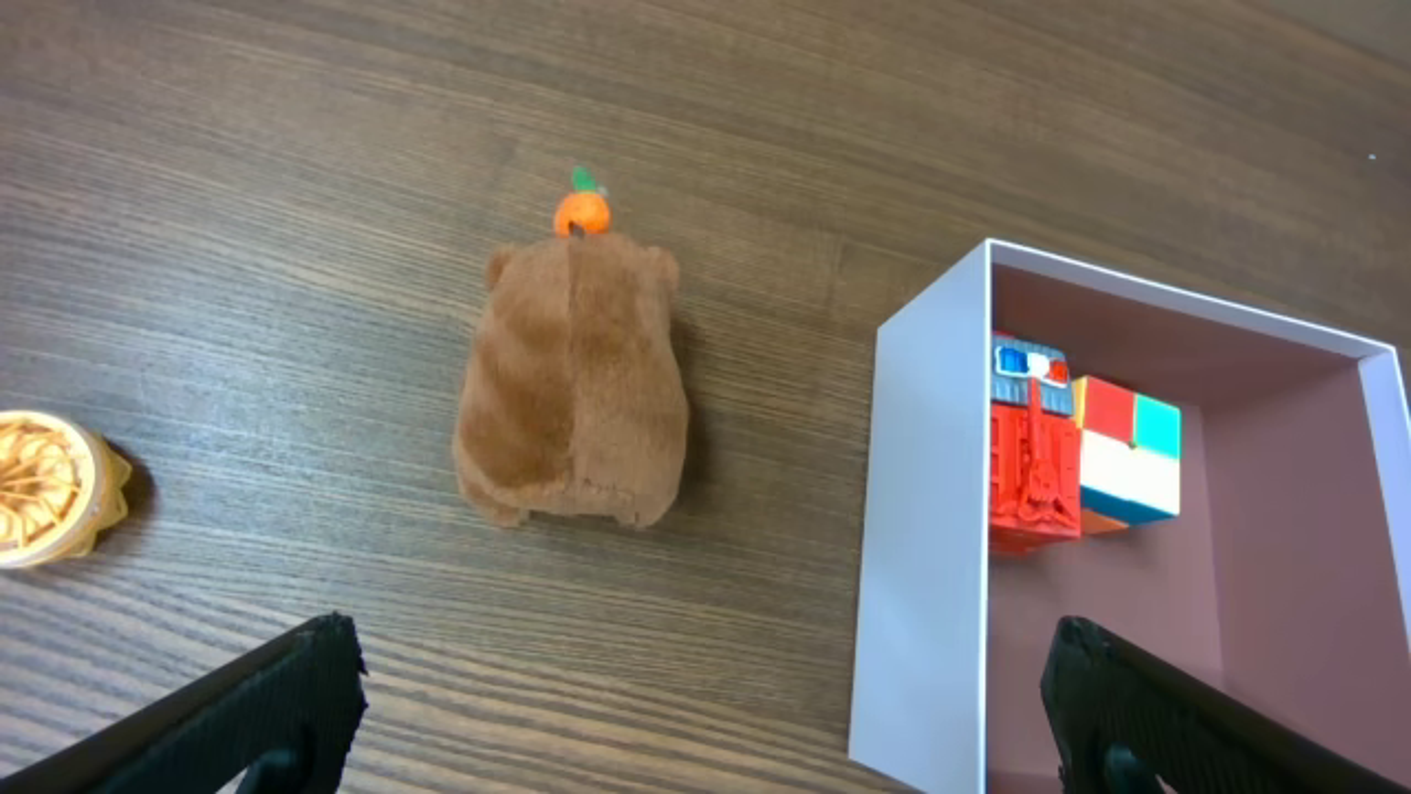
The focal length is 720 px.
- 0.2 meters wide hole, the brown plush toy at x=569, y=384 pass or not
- Yes
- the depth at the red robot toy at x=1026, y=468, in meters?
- Around 0.262 meters.
